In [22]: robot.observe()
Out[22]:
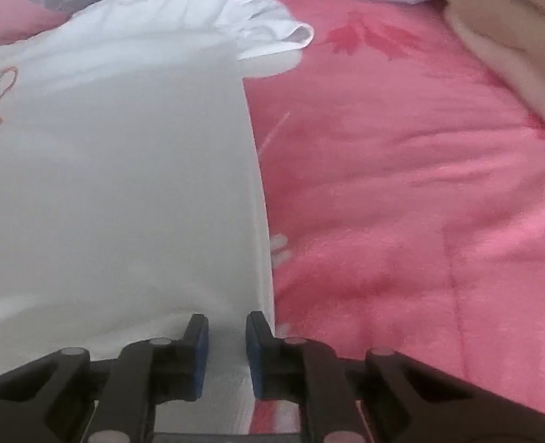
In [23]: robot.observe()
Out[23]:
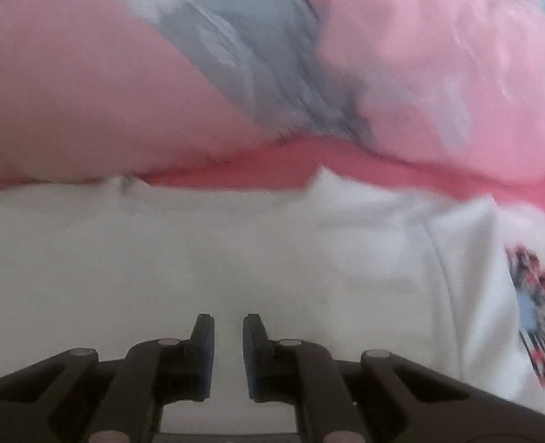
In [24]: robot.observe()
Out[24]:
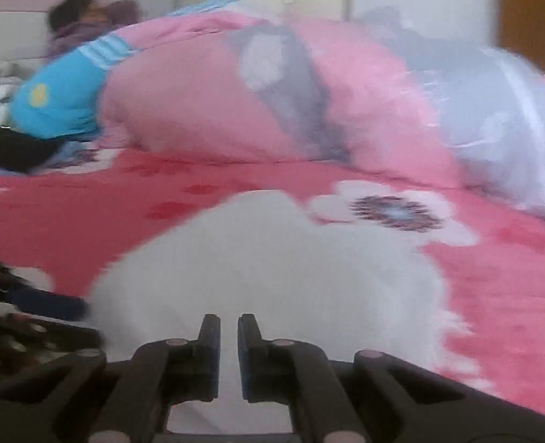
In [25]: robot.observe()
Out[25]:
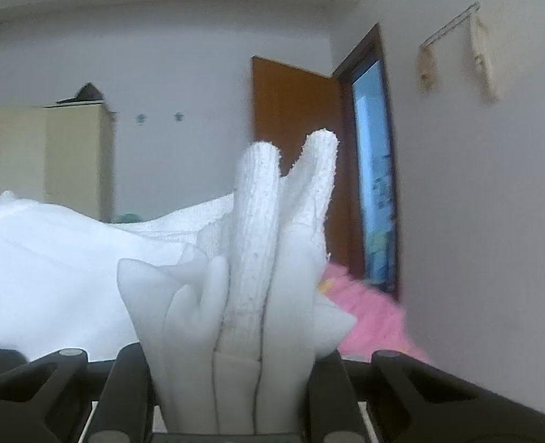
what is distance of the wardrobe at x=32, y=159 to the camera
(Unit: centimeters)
approximately 208.2 centimetres
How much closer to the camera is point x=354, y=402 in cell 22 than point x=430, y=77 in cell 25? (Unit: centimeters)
148.1 centimetres
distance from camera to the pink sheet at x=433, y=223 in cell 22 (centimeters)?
approximately 20.1 centimetres
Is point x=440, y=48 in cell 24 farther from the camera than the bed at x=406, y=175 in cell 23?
yes
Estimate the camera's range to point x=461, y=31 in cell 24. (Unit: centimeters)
approximately 215.4 centimetres
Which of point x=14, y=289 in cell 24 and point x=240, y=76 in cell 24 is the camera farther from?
point x=240, y=76 in cell 24
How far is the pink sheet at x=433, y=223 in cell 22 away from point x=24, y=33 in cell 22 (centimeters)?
approximately 51.7 centimetres
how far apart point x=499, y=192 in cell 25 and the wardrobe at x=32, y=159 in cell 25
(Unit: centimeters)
approximately 237.5 centimetres
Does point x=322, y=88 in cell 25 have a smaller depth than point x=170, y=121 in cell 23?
no
